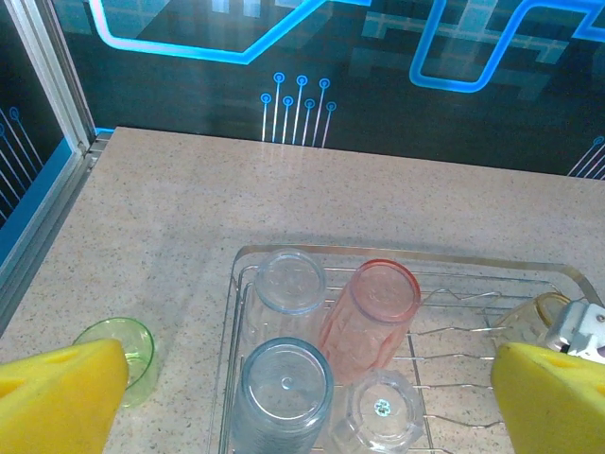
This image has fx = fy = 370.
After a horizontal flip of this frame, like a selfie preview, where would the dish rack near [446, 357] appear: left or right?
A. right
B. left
B. left
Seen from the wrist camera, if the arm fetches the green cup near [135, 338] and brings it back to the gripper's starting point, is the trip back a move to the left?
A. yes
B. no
B. no
